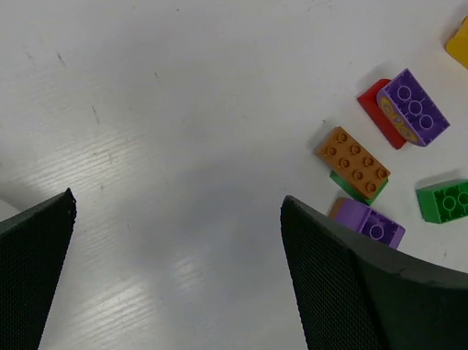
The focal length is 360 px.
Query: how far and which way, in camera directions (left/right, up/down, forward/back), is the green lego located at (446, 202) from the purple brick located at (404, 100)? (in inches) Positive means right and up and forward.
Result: [2.1, -3.6, 0.9]
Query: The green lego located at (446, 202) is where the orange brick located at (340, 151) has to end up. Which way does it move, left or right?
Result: right
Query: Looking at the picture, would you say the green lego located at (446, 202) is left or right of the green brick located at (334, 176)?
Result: right
